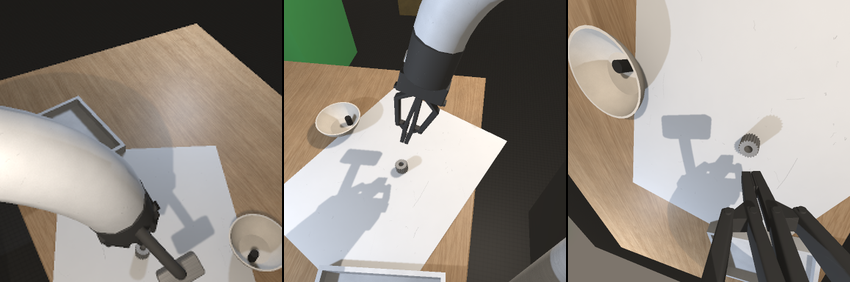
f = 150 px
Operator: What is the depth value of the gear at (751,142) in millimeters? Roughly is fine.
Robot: Maybe 190 mm.
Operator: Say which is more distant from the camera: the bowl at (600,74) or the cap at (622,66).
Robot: It's the bowl.
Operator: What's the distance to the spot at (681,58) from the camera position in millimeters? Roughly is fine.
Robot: 193 mm.
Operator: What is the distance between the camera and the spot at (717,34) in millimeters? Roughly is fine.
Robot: I'd say 165 mm.
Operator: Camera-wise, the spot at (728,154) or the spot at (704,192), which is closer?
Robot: The spot at (728,154) is closest.
